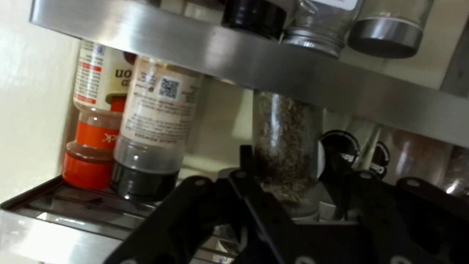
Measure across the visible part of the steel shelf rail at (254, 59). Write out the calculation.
True size: about 2.5 cm
Endpoints: (247, 86), (261, 37)
Size in the image = sqrt((261 - 247)^2 + (86 - 37)^2) = 51 px
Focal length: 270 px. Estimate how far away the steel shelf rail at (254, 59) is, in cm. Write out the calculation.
Depth = focal length * true size / size in the image = 270 * 2.5 / 51 = 13.2 cm
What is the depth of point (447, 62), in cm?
22.2
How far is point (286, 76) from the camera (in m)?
0.140
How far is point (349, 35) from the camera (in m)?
0.182
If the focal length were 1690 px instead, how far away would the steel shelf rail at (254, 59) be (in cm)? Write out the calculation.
Depth = focal length * true size / size in the image = 1690 * 2.5 / 51 = 82.8 cm
